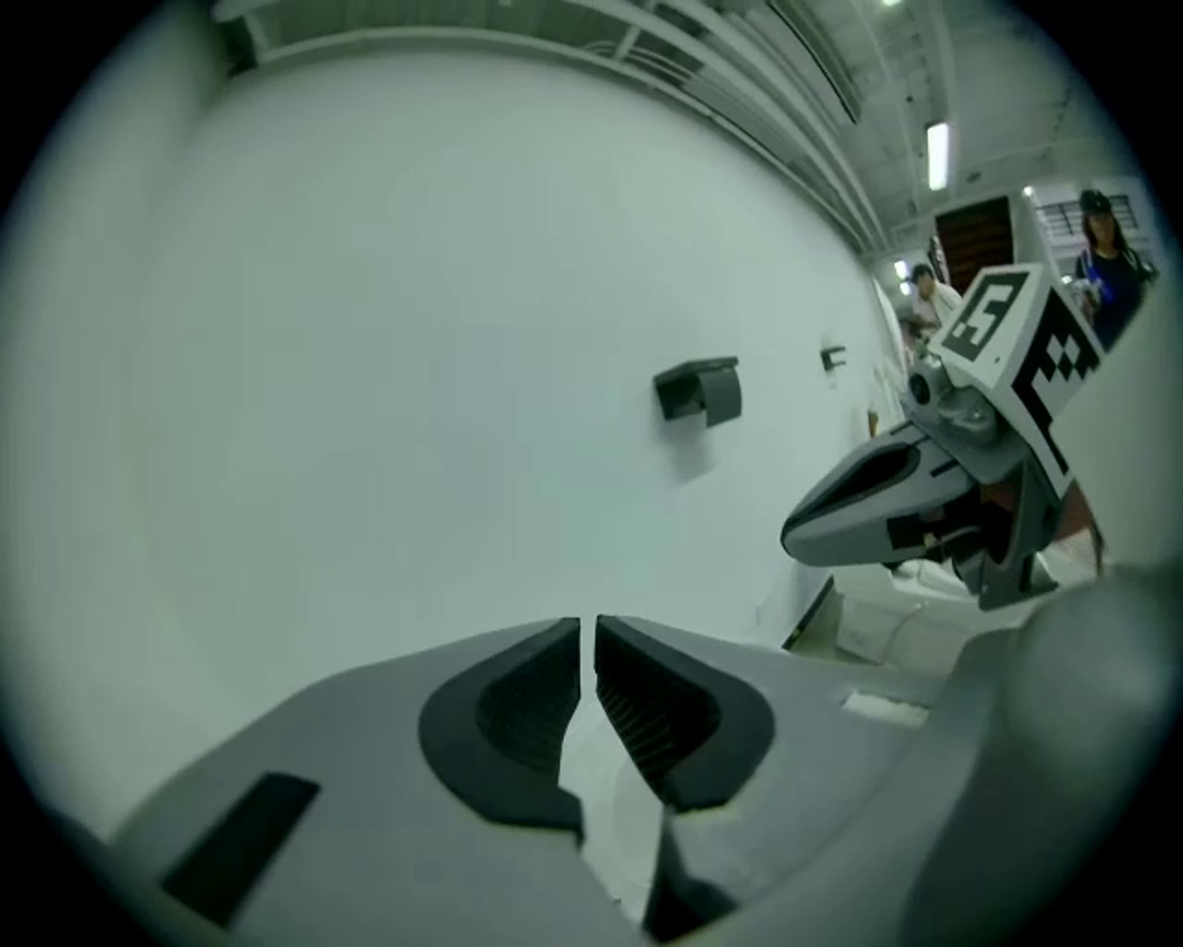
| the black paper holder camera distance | 491 mm |
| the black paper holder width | 108 mm |
